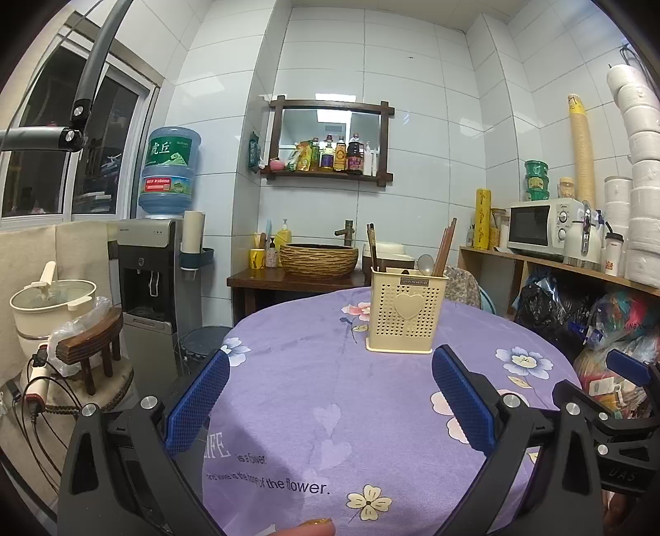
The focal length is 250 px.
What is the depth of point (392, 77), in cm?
128.3
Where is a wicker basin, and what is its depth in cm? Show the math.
Pixel: (319, 259)
Endpoints: (280, 259), (356, 263)
Apparent span = sqrt((356 - 280)**2 + (263 - 259)**2) = 76 px
Real span ~ 34.7 cm
Distance from the camera = focal length * real span / apparent span = 250 * 34.7 / 76 = 114.1 cm
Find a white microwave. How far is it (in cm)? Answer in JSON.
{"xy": [544, 227], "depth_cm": 80.6}
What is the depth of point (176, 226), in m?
0.83
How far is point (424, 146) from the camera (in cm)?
137.7
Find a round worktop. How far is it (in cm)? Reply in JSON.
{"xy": [313, 371], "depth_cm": 38.0}
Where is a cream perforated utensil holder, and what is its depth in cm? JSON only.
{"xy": [406, 315], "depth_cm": 44.3}
